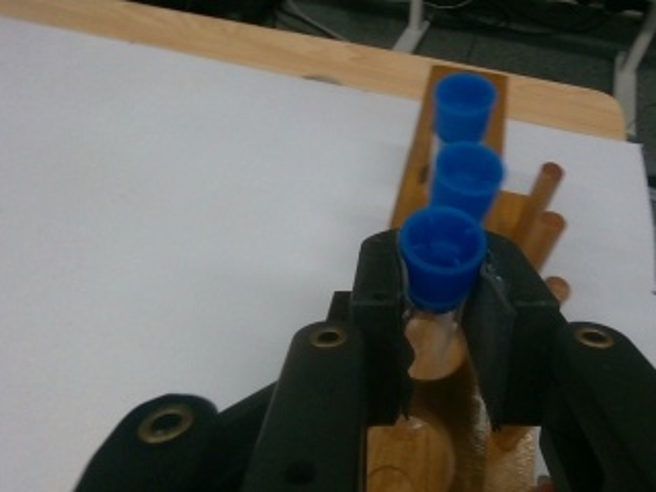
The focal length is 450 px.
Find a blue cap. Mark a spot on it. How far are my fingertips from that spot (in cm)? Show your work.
Where the fingertips would meet: pixel (426, 271), depth ≈ 11.2 cm
Blue cap: pixel (443, 244), depth ≈ 8.5 cm
Ahead = object depth - fingertip depth = 8.5 - 11.2 = -2.7 cm
Right of the fingertips ≈ 0.1 cm
Down from the fingertips ≈ -0.7 cm
Total distance = √(ahead² + right² + down²) = √((-2.7)² + 0.1² + (-0.7)²) = 2.8 cm
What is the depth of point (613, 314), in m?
0.223
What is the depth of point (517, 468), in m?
0.164
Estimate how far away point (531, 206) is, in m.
0.190
